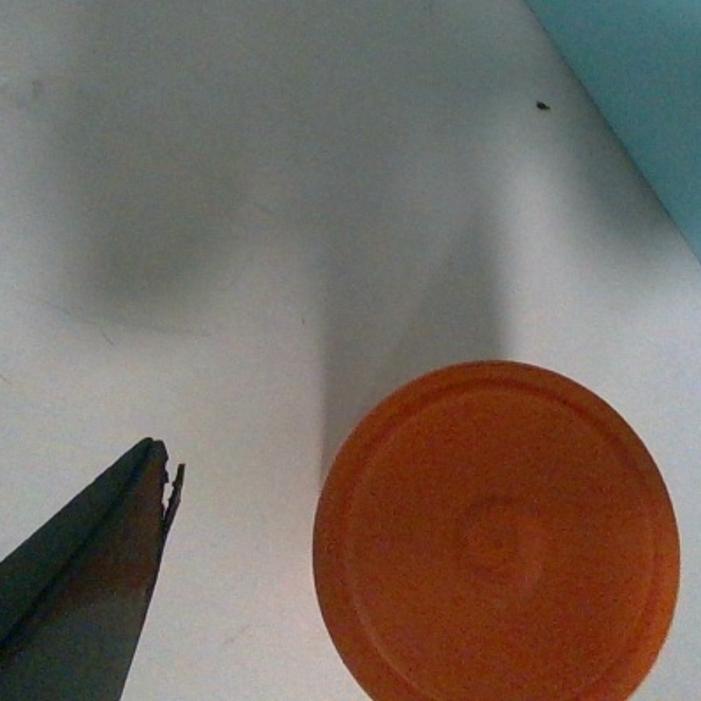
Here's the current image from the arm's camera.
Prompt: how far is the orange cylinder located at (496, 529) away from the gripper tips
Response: About 0.7 inches

